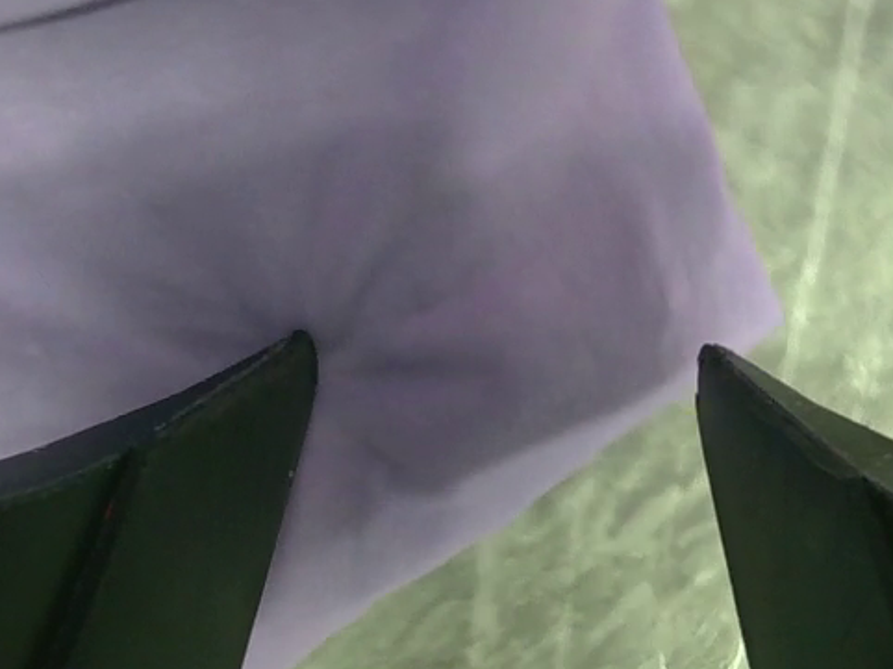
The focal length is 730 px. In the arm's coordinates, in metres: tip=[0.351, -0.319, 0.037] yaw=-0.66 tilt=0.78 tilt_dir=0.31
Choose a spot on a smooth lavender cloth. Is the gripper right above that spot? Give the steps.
Smooth lavender cloth: pixel (399, 128)
Going straight down, the gripper lands at: (473, 336)
Offset right in the picture ≈ -0.014 m
Offset up in the picture ≈ 0.045 m
Picture right, in the arm's axes = (cos(yaw), sin(yaw)) = (cos(-0.66), sin(-0.66)) = (0.790, -0.613)
Picture up, in the arm's axes = (-sin(yaw), cos(yaw)) = (0.613, 0.790)
Move = offset right · picture right + offset up · picture up = -0.014 · (0.790, -0.613) + 0.045 · (0.613, 0.790) = (0.017, 0.044) m
New position = tip + move = (0.351, -0.319) + (0.017, 0.044) = (0.368, -0.275) m
Distance to move = √(0.017² + 0.044²) = 0.047 m
Lined up (within 0.02 m)? 0.047 ≥ 0.02, so no
